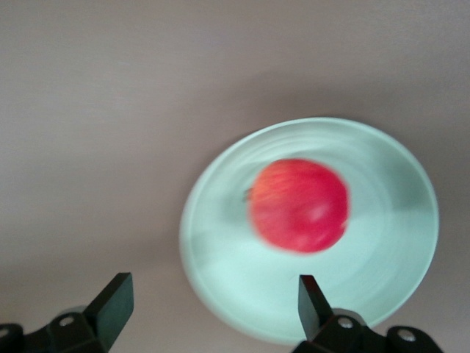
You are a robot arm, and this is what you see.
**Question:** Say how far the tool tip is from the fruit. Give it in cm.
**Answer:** Around 12.0cm

